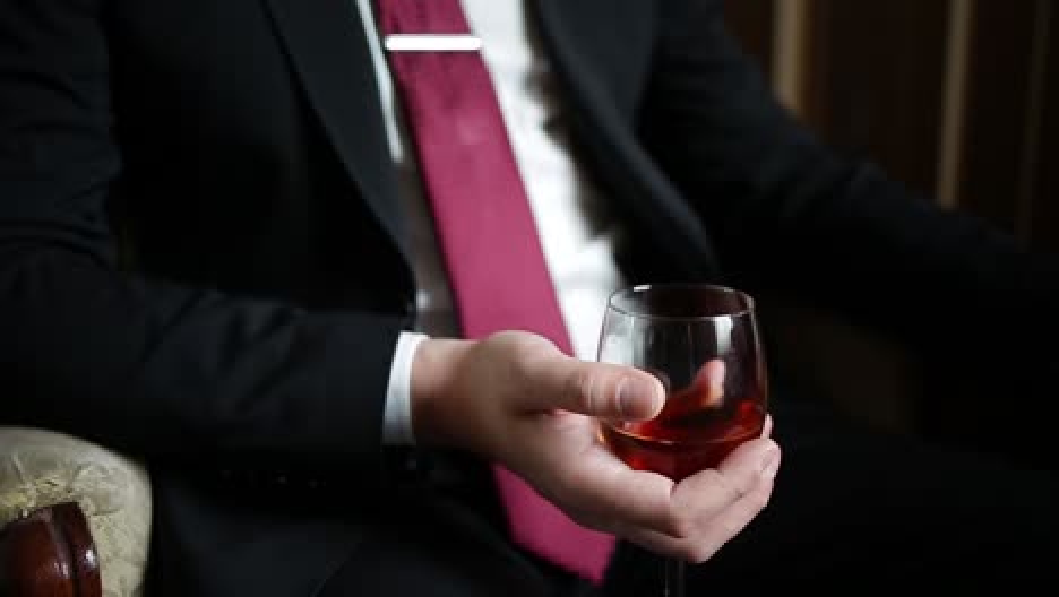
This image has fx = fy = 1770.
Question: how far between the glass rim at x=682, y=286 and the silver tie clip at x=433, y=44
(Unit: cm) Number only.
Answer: 22.0

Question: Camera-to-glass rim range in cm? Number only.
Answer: 84.0

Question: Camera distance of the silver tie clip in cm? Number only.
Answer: 96.4

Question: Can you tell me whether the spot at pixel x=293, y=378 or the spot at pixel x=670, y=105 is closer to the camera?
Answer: spot at pixel x=293, y=378

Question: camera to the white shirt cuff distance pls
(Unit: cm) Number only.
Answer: 87.2

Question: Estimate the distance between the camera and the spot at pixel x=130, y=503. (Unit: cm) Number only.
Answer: 84.0

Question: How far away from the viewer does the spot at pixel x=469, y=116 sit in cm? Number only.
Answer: 96.7

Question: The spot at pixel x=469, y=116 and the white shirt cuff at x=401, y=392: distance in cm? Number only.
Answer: 17.7

